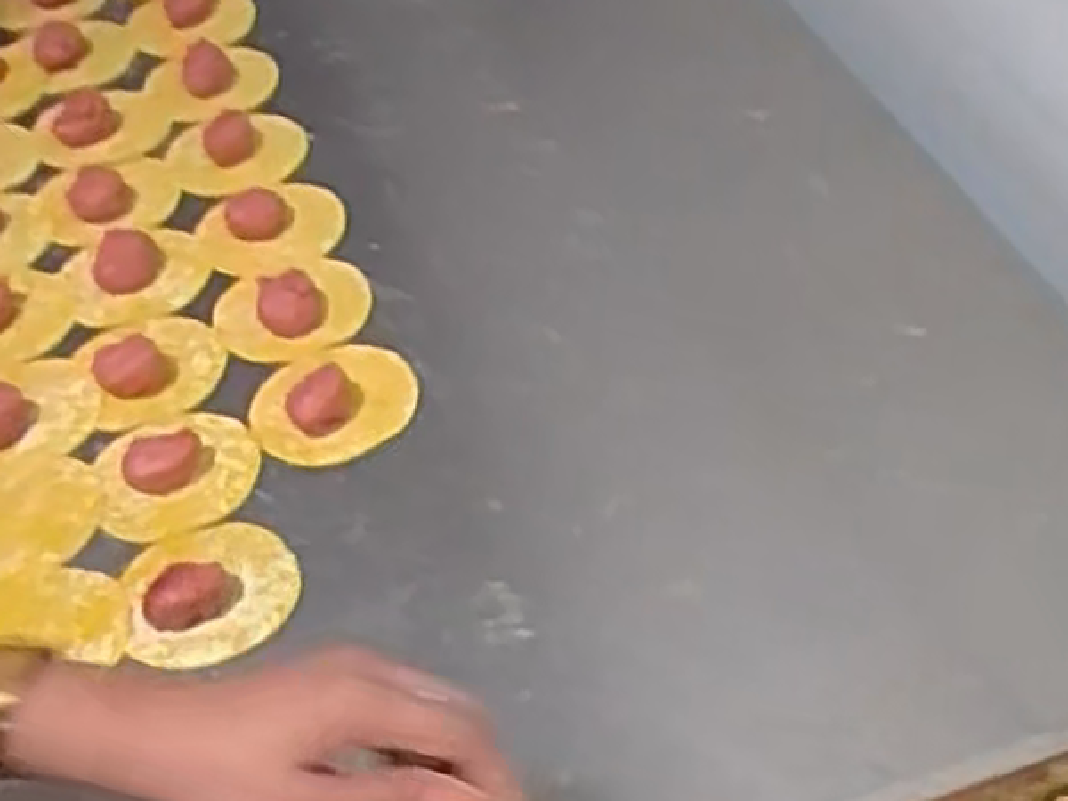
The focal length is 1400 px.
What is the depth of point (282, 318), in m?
0.766
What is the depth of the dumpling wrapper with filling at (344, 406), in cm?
73.2
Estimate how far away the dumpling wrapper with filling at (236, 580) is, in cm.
65.6
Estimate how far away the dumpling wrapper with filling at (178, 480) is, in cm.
70.4
